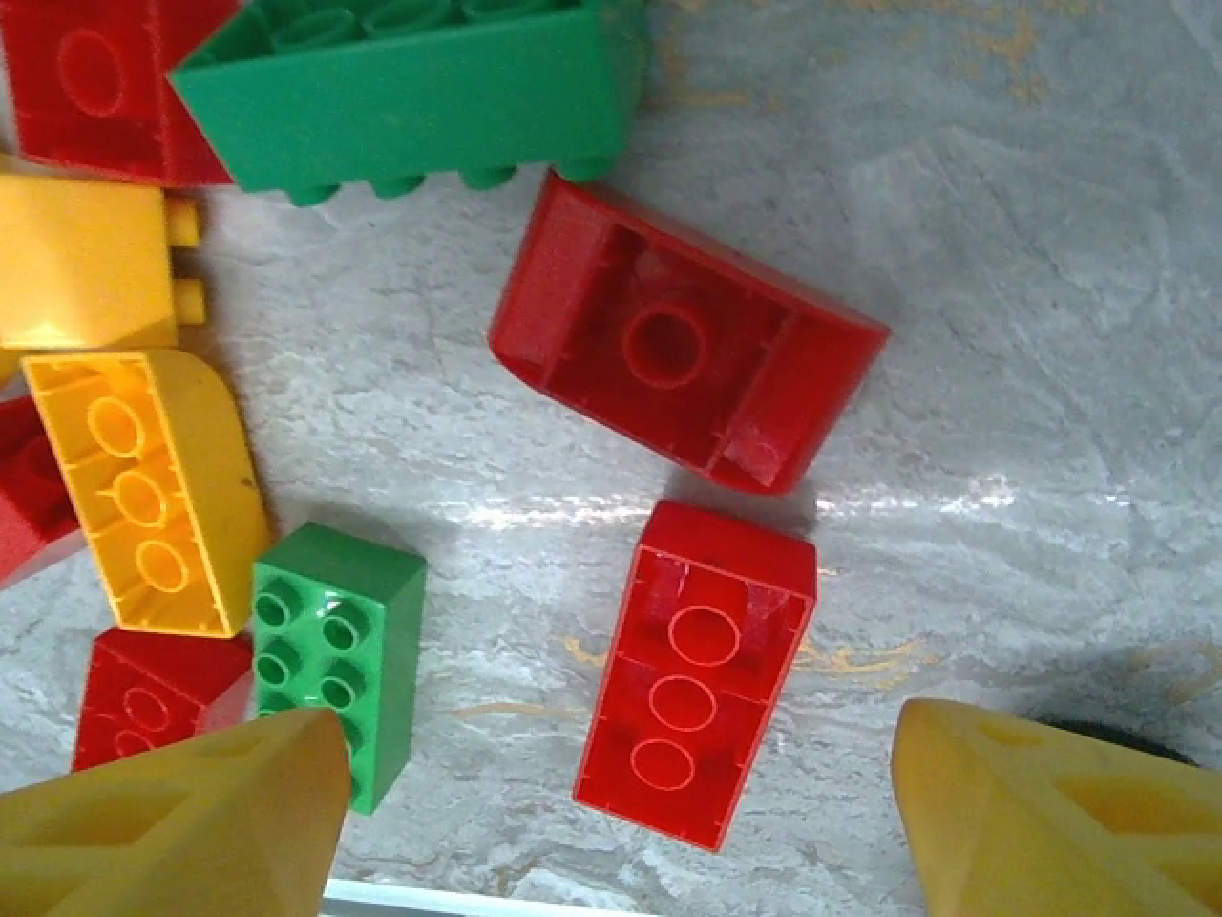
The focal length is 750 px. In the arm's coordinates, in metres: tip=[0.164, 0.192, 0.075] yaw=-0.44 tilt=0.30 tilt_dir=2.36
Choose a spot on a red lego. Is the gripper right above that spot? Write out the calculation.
Red lego: at (718, 600)
Spot straight below the gripper: (689, 575)
Offset right in the picture ≈ 0.005 m
Offset up in the picture ≈ -0.004 m
Picture right, in the arm's axes = (cos(yaw), sin(yaw)) = (cos(-0.44), sin(-0.44)) = (0.905, -0.426)
Picture up, in the arm's axes = (-sin(yaw), cos(yaw)) = (0.426, 0.905)
Move = offset right × picture right + offset up × picture up = 0.005 × (0.905, -0.426) + (-0.004) × (0.426, 0.905) = (0.003, -0.006) m
Goal = tip + move = (0.164, 0.192) + (0.003, -0.006) = (0.167, 0.186) m
Distance to move = √(0.003² + (-0.006)²) = 0.007 m
Lined up (within 0.02 m)? 0.007 < 0.02, so yes
